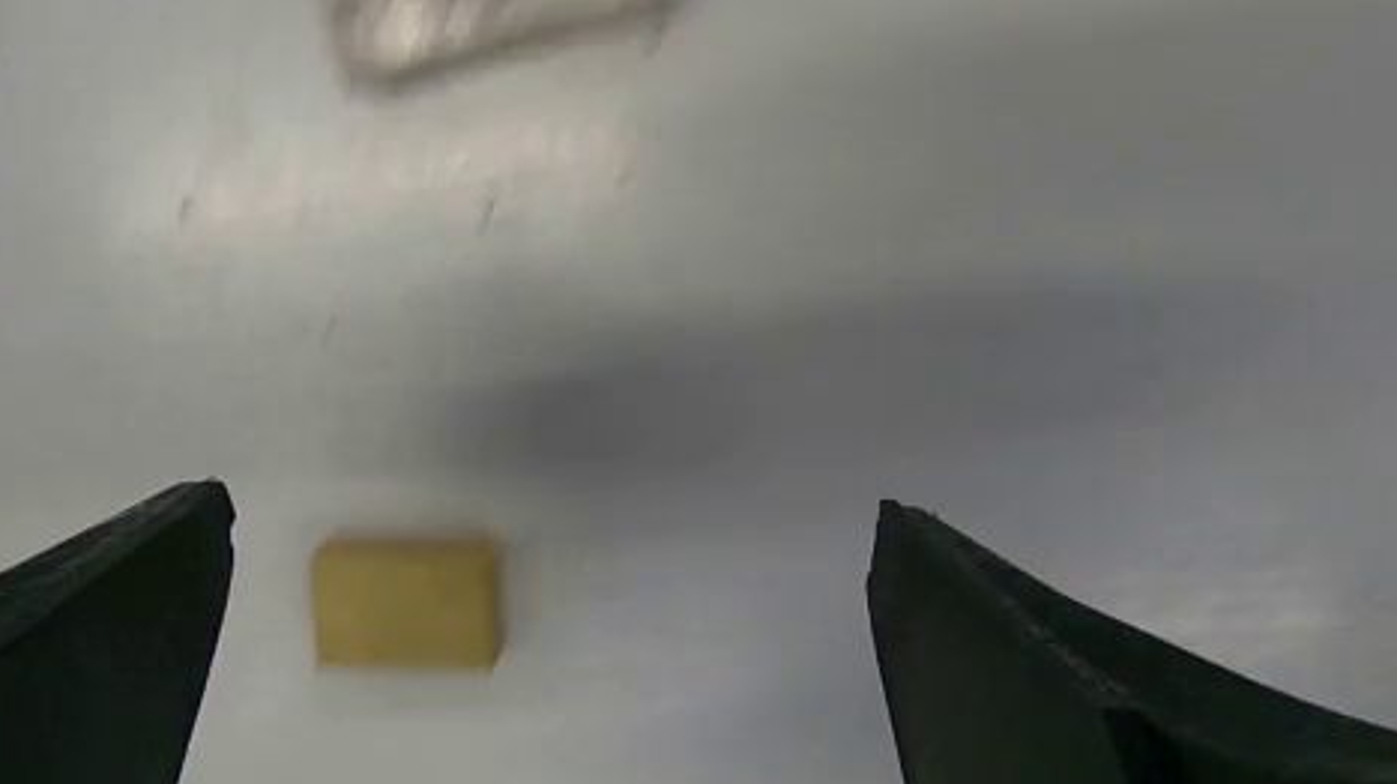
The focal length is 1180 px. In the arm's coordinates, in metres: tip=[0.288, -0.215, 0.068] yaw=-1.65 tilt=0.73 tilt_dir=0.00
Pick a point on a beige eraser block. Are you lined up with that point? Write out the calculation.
Beige eraser block: pixel (393, 602)
Spot straight below the gripper: (580, 432)
Error right in the picture ≈ -0.033 m
Error up in the picture ≈ -0.029 m
Picture right, in the arm's axes = (cos(yaw), sin(yaw)) = (cos(-1.65), sin(-1.65)) = (-0.079, -0.997)
Picture up, in the arm's axes = (-sin(yaw), cos(yaw)) = (0.997, -0.079)
Move = error right × picture right + error up × picture up = -0.033 × (-0.079, -0.997) + (-0.029) × (0.997, -0.079) = (-0.026, 0.035) m
New position = tip + move = (0.288, -0.215) + (-0.026, 0.035) = (0.262, -0.180) m
Length of the move = √((-0.026)² + 0.035²) = 0.044 m
Lined up (within 0.02 m)? 0.044 ≥ 0.02, so no
